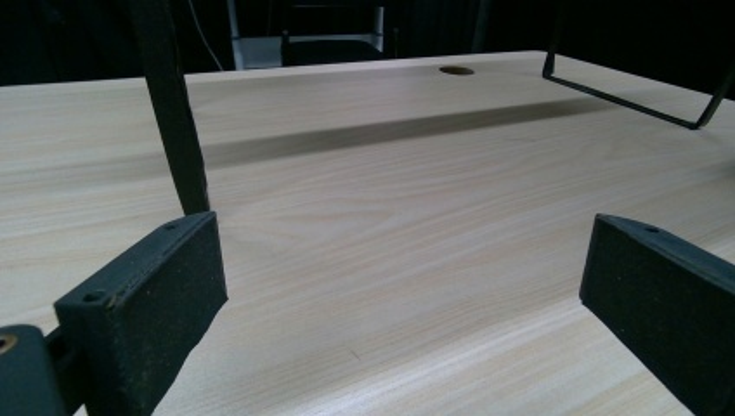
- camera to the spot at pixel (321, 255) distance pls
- I'd say 19.5 cm.
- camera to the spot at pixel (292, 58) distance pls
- I'd say 139.8 cm.
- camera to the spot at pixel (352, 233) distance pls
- I'd say 21.2 cm.
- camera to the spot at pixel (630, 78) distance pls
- I'd say 53.4 cm.
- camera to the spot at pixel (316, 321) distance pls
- I'd say 16.1 cm.
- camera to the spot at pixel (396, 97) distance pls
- I'd say 41.4 cm.
